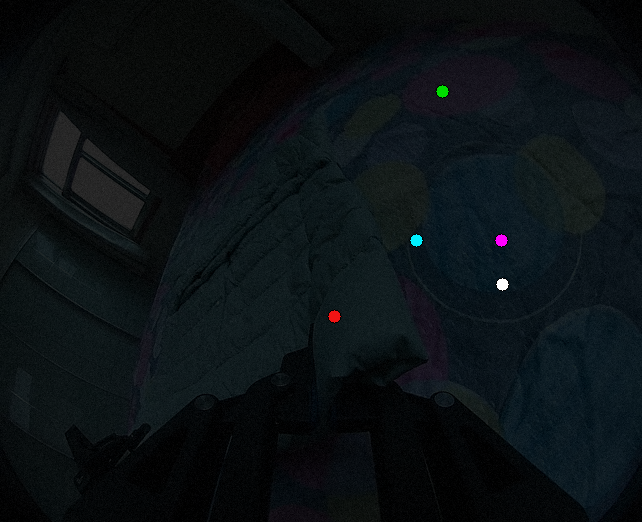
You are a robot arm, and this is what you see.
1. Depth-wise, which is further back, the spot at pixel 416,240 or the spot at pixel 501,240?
the spot at pixel 416,240
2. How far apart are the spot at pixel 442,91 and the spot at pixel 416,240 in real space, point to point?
8.4 in
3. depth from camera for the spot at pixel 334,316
3.6 in
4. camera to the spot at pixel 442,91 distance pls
8.4 in
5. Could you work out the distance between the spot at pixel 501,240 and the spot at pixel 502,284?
1.1 in
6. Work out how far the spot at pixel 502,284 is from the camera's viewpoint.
4.3 in
